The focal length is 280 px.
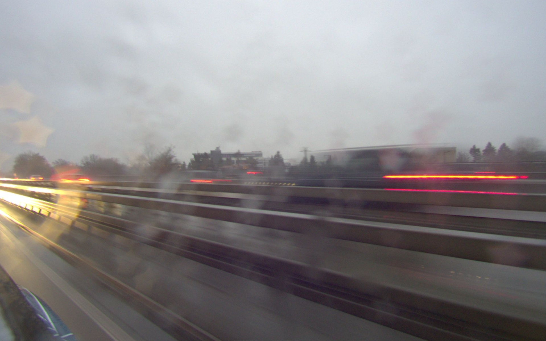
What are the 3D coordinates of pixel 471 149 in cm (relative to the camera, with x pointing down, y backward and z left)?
(-34, -484, -345)

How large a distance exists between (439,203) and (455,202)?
152 millimetres

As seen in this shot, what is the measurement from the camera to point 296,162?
4268 millimetres

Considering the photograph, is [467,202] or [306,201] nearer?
[467,202]

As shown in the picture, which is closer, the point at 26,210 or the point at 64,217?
the point at 64,217

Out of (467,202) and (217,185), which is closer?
(467,202)

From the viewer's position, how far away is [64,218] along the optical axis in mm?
8865

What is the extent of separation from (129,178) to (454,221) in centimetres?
4403

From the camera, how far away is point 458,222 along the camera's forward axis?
3328mm

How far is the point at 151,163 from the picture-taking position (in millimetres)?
73109

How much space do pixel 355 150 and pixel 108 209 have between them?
7.97m

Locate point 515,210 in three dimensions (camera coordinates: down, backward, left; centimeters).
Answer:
(40, -278, -242)

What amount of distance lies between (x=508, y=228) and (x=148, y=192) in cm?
811

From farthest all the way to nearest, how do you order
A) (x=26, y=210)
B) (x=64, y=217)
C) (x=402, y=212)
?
(x=26, y=210) > (x=64, y=217) > (x=402, y=212)

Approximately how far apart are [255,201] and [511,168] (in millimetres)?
4324

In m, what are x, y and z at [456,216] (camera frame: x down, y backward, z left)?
(0.55, -3.36, -2.23)

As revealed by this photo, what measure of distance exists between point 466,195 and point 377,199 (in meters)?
0.93

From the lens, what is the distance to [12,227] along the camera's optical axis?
8044 mm

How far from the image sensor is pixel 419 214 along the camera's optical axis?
11.9 ft

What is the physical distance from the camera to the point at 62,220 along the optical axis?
8.61 m

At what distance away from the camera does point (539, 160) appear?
14.1ft

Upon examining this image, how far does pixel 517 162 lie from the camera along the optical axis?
450 centimetres

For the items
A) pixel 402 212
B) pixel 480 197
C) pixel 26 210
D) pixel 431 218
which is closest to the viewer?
pixel 480 197
